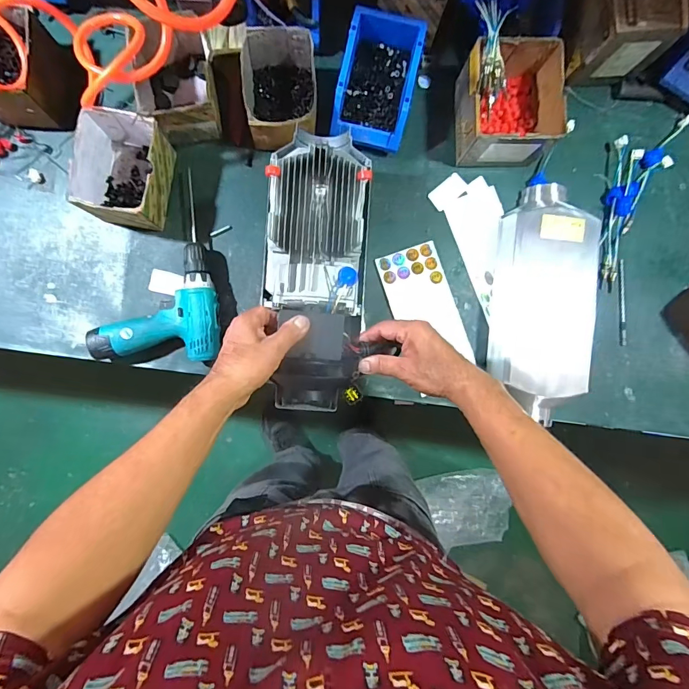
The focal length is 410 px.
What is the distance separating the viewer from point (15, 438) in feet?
4.399

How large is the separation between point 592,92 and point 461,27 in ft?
0.816

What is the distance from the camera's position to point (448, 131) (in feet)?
2.323

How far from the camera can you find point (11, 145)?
66.4 centimetres

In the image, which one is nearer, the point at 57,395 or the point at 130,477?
the point at 130,477

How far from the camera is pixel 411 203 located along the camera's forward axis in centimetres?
70.5

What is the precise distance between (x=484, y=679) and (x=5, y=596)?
304mm

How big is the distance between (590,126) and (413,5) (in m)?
0.358

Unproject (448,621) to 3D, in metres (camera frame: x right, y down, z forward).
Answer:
(0.060, 0.163, 0.246)

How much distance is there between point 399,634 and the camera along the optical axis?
0.228m

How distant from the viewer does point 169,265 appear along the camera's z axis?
697 millimetres

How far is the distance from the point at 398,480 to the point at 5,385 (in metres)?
1.378

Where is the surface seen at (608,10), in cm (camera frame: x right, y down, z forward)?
(37.7, -47.9, 60.2)

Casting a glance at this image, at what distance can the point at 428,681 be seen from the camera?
0.666 feet

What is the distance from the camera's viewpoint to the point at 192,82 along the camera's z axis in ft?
2.217

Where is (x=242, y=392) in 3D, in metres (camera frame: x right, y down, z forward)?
(-0.112, 0.052, 0.446)

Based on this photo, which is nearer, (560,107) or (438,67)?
(560,107)

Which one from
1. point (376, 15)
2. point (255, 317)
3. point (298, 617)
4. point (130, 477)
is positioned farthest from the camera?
point (376, 15)

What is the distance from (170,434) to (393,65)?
66.8cm

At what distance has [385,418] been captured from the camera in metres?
1.423

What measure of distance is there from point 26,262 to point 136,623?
2.174 ft

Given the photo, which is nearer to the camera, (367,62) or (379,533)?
(379,533)

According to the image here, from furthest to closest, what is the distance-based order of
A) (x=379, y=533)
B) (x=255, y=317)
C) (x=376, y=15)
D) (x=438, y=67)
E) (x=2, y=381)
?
(x=2, y=381) → (x=438, y=67) → (x=376, y=15) → (x=255, y=317) → (x=379, y=533)
